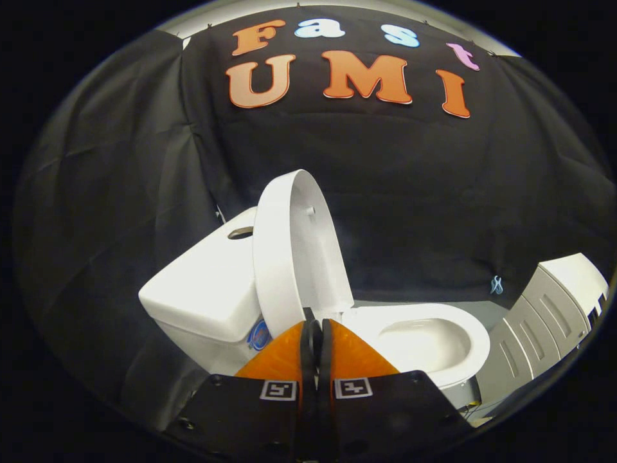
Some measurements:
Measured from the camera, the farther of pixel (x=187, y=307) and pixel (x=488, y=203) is pixel (x=488, y=203).
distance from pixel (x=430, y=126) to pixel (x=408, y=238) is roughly 66.2 cm
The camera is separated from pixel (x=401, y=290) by 117.0 cm.
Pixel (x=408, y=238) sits 100.5 cm from the camera.
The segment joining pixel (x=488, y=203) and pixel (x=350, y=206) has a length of 79.2 cm.
